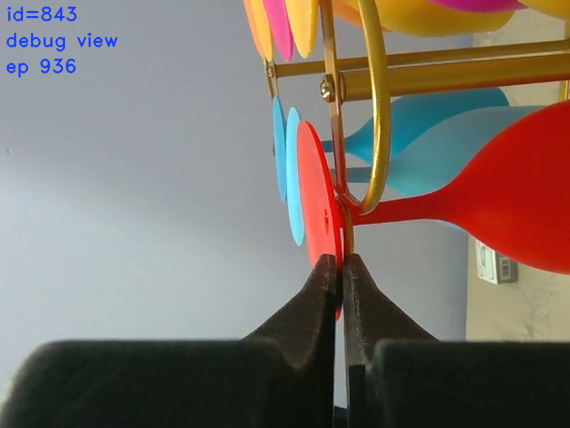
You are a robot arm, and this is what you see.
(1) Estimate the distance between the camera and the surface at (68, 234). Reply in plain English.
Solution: It's 0.718 m away.
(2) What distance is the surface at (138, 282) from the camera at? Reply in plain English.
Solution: Close to 0.742 m.
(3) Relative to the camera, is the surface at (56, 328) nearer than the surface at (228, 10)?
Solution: no
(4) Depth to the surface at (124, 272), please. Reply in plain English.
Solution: The camera is 0.737 m from the surface at (124, 272).
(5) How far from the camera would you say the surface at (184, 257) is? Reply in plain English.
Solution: The camera is 0.735 m from the surface at (184, 257).
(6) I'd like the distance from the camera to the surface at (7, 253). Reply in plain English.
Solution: Maybe 0.724 m.
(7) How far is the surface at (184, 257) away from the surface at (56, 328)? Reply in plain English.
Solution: Roughly 0.236 m.
